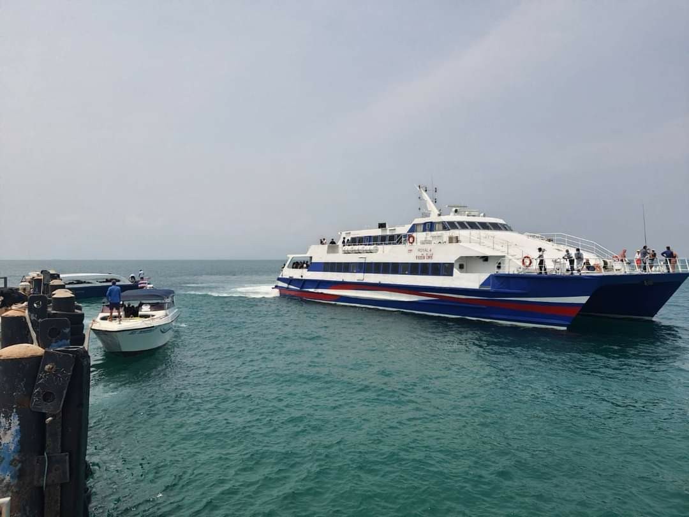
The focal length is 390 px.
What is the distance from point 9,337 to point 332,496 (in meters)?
7.54

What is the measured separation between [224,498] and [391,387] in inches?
306

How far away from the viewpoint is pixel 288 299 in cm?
4166

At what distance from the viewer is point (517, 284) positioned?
24.5 metres

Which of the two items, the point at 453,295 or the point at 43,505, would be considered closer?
the point at 43,505

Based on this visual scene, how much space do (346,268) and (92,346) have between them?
68.9 feet

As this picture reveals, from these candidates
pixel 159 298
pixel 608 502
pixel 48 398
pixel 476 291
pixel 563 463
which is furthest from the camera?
pixel 476 291

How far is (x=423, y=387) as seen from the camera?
48.0ft

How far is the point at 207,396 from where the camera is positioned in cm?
1362

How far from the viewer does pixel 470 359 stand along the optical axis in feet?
59.5

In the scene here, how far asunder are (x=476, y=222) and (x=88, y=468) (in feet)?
92.2

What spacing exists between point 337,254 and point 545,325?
63.2 ft

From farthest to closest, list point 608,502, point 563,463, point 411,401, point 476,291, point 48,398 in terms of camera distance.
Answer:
1. point 476,291
2. point 411,401
3. point 563,463
4. point 608,502
5. point 48,398

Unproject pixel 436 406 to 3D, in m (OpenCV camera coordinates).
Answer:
(3.03, 4.85, 12.83)

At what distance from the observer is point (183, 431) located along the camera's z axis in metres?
10.9

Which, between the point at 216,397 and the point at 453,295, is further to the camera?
the point at 453,295

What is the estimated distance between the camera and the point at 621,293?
26359 millimetres

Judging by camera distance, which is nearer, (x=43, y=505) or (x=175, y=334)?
(x=43, y=505)

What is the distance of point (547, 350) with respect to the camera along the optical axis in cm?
1975

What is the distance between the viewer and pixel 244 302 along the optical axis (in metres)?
40.2

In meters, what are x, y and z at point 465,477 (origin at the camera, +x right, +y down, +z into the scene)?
(2.73, 4.93, 8.81)

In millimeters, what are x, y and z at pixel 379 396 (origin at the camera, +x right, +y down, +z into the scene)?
(1221, 4830, 13727)

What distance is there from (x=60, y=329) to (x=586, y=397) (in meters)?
15.8
